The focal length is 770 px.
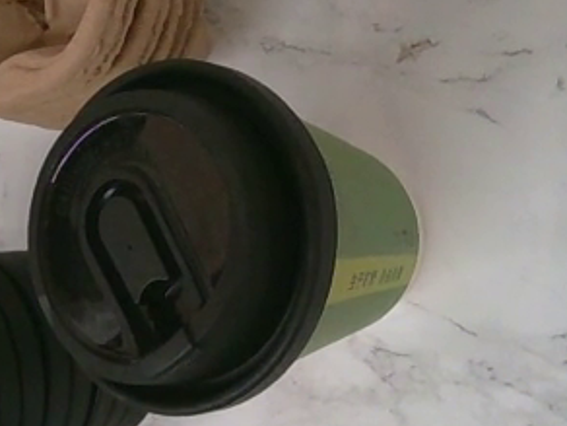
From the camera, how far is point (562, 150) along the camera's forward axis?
25.3cm

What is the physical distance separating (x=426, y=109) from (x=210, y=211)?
0.13 metres

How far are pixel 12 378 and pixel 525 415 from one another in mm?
170

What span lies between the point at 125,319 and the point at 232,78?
0.06m

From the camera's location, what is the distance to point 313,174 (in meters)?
0.17

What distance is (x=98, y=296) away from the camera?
0.18 metres

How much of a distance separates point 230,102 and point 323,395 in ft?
0.48

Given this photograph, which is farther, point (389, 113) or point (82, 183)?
point (389, 113)

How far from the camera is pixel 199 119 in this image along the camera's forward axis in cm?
17.3

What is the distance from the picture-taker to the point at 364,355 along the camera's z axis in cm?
28.1

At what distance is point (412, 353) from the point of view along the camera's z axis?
0.895 ft

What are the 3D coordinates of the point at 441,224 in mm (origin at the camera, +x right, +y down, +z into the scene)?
(52, 4, 270)

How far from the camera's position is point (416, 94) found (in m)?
0.28

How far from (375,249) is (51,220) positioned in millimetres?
87

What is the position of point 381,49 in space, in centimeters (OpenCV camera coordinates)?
(3.4, -5.8, 28.3)

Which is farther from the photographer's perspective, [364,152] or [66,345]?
[364,152]

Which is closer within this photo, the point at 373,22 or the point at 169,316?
the point at 169,316

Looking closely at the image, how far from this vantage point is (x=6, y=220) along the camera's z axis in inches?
14.81

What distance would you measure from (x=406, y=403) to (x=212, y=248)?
0.13m

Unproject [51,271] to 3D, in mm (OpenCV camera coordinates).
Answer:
(-61, 15, 194)

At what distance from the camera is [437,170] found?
27.2 cm
